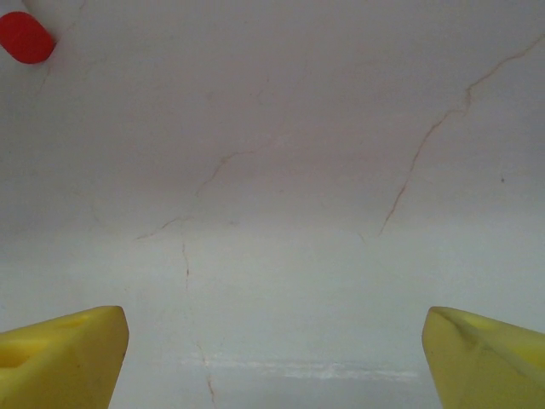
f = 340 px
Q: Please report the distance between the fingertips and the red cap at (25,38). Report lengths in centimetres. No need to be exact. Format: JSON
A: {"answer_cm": 26}
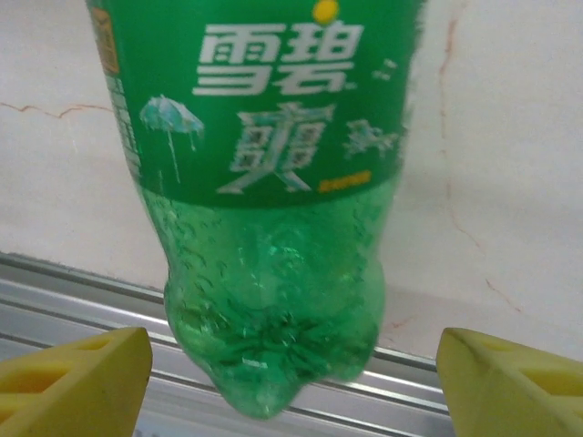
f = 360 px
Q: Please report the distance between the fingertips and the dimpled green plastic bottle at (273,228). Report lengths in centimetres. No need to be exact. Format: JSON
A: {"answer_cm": 5}
